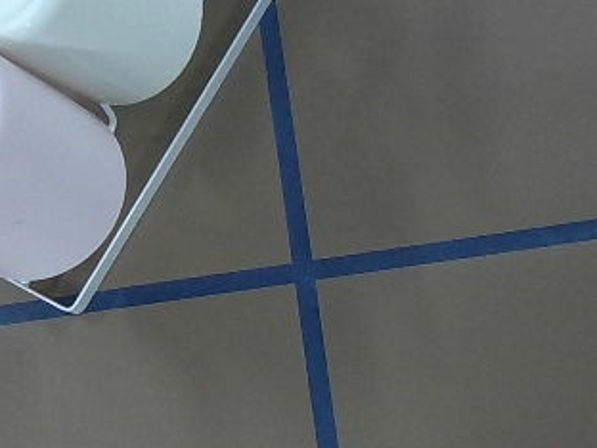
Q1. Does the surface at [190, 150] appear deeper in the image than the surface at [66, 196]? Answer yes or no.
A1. yes

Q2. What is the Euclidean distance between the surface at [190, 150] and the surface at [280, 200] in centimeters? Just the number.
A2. 5.2

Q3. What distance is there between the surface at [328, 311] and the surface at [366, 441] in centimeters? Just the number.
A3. 6.4

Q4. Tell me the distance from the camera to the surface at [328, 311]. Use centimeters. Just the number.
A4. 42.6

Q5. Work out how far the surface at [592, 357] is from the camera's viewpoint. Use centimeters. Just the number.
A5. 41.4

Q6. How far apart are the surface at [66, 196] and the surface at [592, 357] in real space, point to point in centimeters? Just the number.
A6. 25.1

